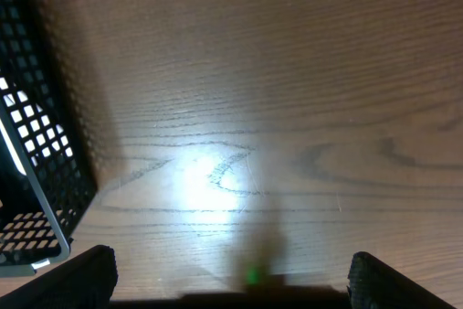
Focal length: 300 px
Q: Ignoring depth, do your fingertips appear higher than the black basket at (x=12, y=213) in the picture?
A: no
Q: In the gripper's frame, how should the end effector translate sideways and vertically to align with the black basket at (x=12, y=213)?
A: 24.3 cm left, then 11.5 cm down
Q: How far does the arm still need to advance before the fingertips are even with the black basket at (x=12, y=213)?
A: 20.0 cm
